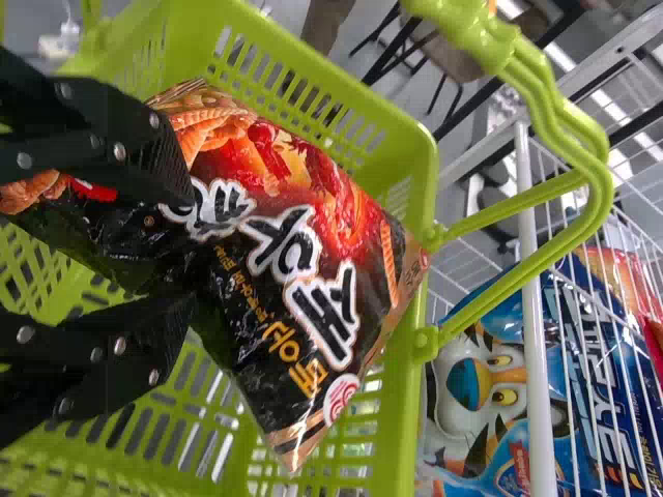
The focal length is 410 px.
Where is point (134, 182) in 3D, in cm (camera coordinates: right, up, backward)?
(-6.7, 2.1, -13.5)

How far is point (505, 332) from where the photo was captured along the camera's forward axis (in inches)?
17.07

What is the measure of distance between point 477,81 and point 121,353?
320.0 centimetres

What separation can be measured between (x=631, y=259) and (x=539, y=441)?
33.1 cm

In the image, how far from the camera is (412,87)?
7.772 ft

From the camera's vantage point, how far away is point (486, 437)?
0.385 metres

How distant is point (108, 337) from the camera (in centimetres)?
11.8

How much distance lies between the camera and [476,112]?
2689 millimetres

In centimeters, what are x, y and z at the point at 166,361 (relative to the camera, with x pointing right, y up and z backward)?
(-6.1, -4.2, -14.6)

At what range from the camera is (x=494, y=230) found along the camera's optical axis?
7.124 feet

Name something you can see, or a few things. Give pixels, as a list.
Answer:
- green handles (513, 59)
- green plastic basket (402, 415)
- shiny black-and-red snack bag (342, 217)

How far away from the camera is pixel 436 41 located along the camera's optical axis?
1.733 m

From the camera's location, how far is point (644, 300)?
0.411m

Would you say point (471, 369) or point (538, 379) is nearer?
point (538, 379)

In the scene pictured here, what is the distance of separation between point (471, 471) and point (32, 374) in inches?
15.38

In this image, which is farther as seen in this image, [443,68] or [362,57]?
[362,57]

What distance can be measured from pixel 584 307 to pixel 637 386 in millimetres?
79

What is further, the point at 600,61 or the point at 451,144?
the point at 451,144
